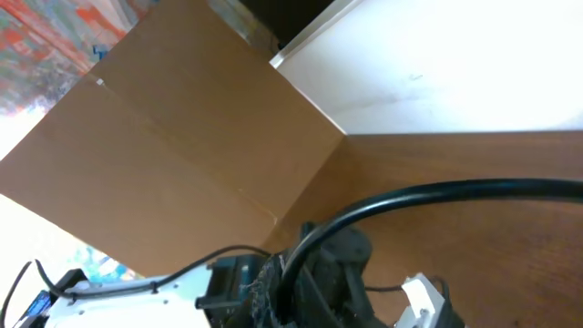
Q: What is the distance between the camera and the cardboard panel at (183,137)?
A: 91.2cm
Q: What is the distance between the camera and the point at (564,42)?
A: 37.5cm
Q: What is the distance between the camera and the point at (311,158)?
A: 109.7cm
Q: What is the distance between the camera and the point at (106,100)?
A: 82.4cm
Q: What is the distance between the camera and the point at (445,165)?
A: 62.8cm
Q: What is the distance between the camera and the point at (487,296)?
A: 40.3cm
